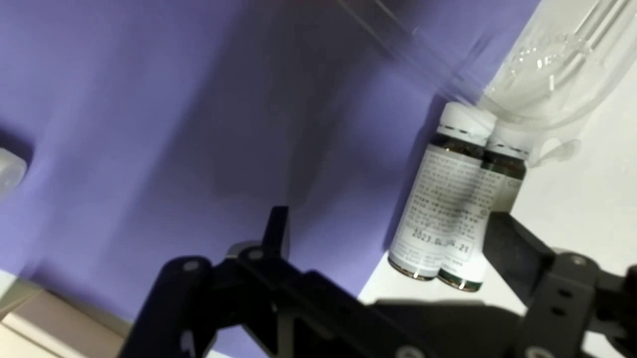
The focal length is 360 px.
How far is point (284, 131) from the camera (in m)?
0.164
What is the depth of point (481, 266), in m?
0.171
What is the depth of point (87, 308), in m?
0.170
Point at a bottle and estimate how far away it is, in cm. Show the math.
Pixel: (452, 159)
Edge pixels: (409, 276), (472, 107)
Span in the image = √((472 - 409)² + (276 - 107)²) = 180 px
Actual span ≈ 8.4 cm
Distance = focal length × actual span / span in the image = 360 × 8.4 / 180 = 16.8 cm
